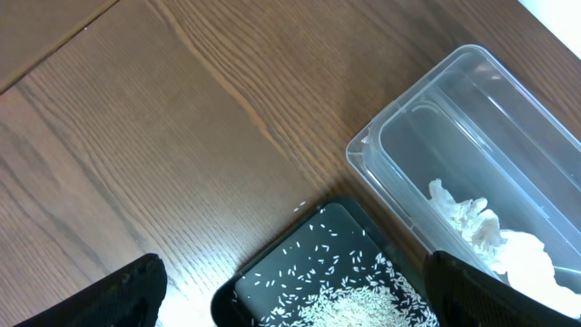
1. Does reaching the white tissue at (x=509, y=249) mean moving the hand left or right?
right
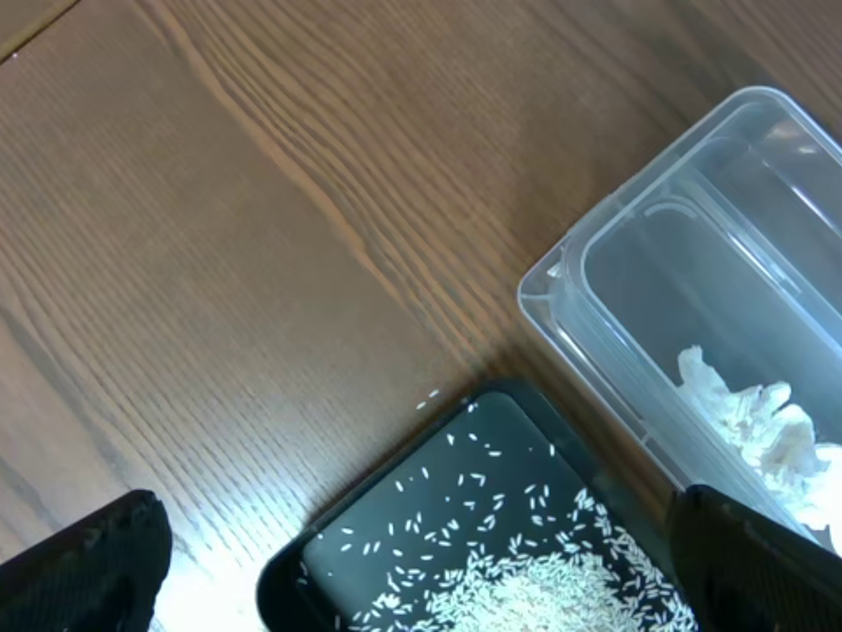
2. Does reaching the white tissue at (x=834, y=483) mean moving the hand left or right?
right
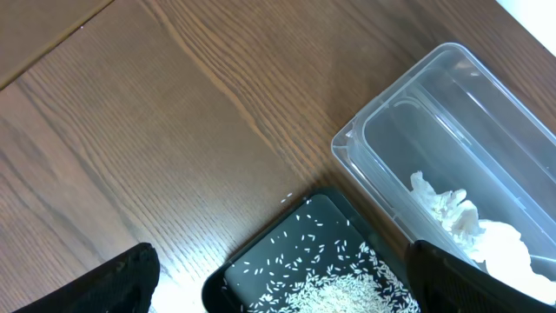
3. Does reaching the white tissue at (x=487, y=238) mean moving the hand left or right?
right
